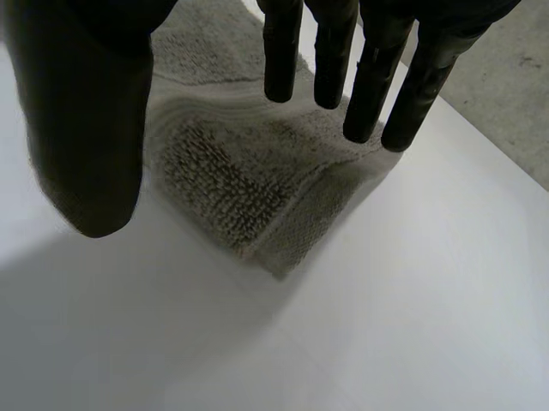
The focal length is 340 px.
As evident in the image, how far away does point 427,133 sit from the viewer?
44.4cm

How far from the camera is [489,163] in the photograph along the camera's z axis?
18.88 inches

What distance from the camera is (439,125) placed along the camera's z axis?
0.48m

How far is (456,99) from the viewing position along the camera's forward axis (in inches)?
21.33

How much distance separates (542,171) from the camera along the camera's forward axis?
0.52 m

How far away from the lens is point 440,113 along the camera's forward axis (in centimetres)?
50.4

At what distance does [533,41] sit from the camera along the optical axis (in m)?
0.47

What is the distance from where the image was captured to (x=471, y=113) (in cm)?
53.9

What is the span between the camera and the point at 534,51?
0.47m
